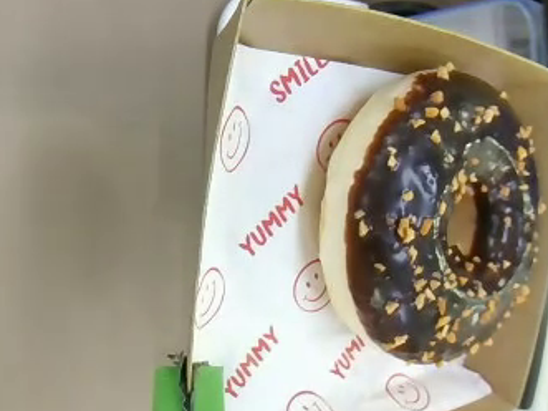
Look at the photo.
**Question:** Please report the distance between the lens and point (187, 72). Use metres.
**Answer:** 0.431 metres

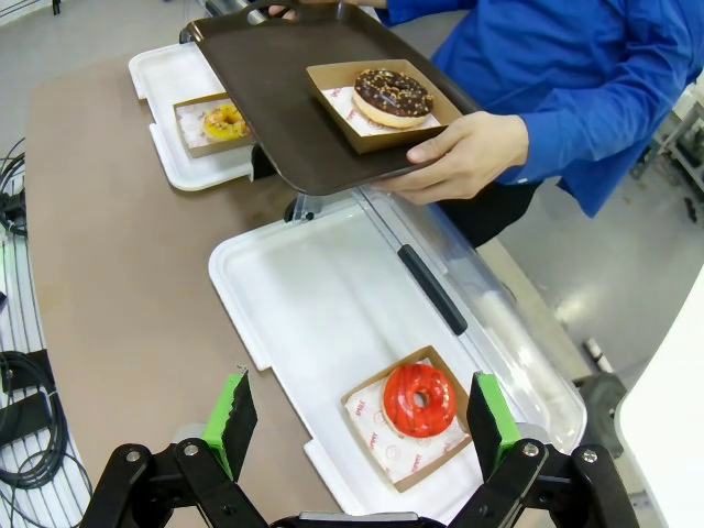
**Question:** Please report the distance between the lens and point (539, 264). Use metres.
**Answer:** 1.916 metres

